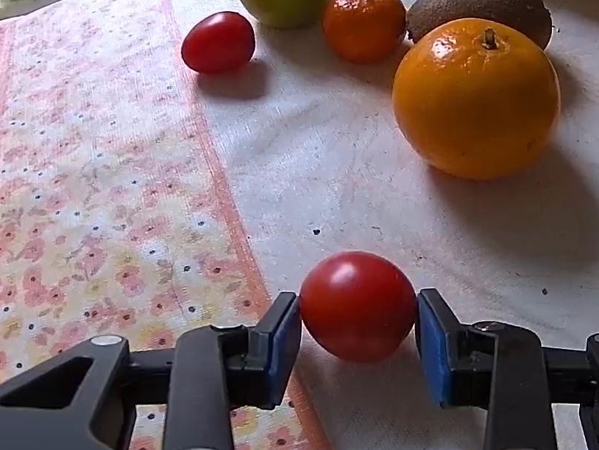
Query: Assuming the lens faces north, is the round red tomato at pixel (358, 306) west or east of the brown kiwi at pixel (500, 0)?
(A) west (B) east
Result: (A) west
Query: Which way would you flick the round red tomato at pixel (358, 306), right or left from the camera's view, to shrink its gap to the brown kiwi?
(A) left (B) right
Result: (B) right
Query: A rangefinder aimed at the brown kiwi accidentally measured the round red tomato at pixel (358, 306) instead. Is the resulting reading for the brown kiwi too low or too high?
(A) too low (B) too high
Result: (A) too low
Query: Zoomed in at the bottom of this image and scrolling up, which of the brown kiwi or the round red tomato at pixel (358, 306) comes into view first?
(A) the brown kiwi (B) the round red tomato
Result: (B) the round red tomato
